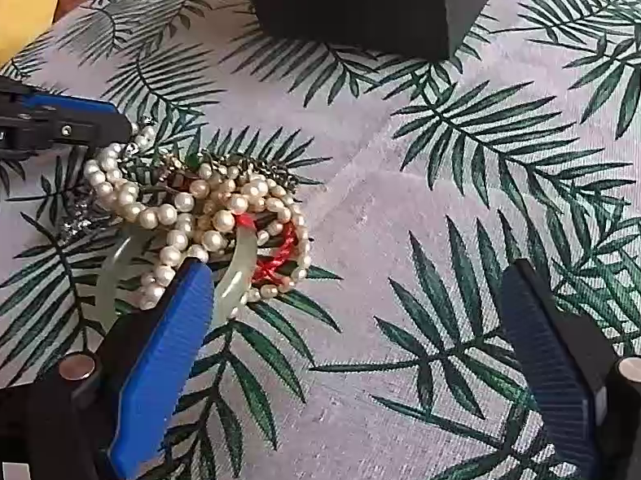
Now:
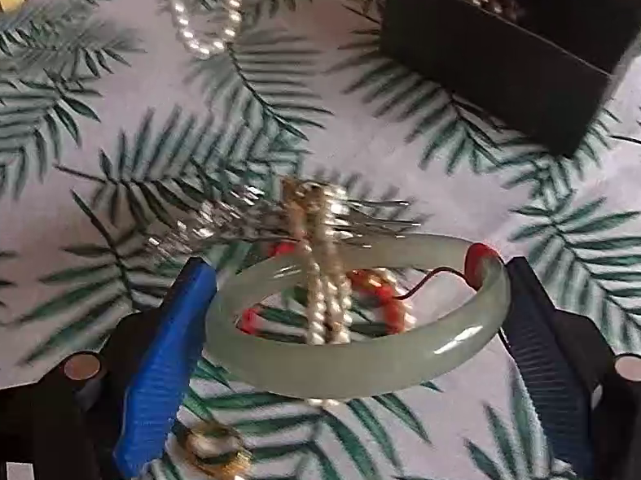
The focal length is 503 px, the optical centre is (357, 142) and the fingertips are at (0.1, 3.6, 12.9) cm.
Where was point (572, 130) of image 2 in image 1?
[434, 30]
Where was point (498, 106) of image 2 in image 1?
[366, 36]
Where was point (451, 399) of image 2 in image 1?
[352, 282]
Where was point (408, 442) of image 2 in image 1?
[317, 332]
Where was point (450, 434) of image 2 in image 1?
[358, 316]
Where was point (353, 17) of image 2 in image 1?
[241, 17]
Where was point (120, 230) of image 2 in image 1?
[59, 227]
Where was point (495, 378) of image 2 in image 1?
[396, 255]
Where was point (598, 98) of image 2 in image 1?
out of view
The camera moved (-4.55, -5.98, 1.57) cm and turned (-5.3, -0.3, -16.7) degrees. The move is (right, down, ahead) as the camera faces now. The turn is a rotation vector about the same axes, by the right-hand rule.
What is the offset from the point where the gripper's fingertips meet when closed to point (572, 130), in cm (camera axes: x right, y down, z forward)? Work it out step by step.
In image 1: (434, 30)
Lens distortion: large, but it mostly cancels out here
Corrected for the turn = (434, 30) rotated by (5.3, 0.3, 16.7) degrees = (475, 9)
Shift in y = 9 - 130 = -121 px
Pixels from centre = 9 - 142 = -133 px
Depth = (focal length · move down - pixels from centre · move ahead) / shift = (503 · (-5.98) - (-133) · 1.57) / (-121) = (-3007.94 - (-208.81)) / (-121) = -2799.13 / (-121) = 23.1 cm
Right of the camera ≈ 10.5 cm
Down from the camera ≈ -0.6 cm
Offset = (right, down, depth) - fingertips = (10.5, -0.6, 23.1) - (0.1, 3.6, 12.9) = (10.4, -4.2, 10.2) cm
Would closing now pinch that exact spot? no
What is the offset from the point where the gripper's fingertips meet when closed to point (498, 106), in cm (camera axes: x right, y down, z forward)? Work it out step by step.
In image 1: (366, 36)
Lens distortion: small
Corrected for the turn = (366, 36) rotated by (5.3, 0.3, 16.7) degrees = (406, -5)
Shift in y = -5 - 106 = -111 px
Pixels from centre = -5 - 142 = -147 px
Depth = (focal length · move down - pixels from centre · move ahead) / shift = (503 · (-5.98) - (-147) · 1.57) / (-111) = (-3007.94 - (-230.79)) / (-111) = -2777.15 / (-111) = 25.0 cm
Right of the camera ≈ 7.2 cm
Down from the camera ≈ -1.8 cm
Offset = (right, down, depth) - fingertips = (7.2, -1.8, 25.0) - (0.1, 3.6, 12.9) = (7.1, -5.4, 12.1) cm
Would closing now pinch that exact spot? no
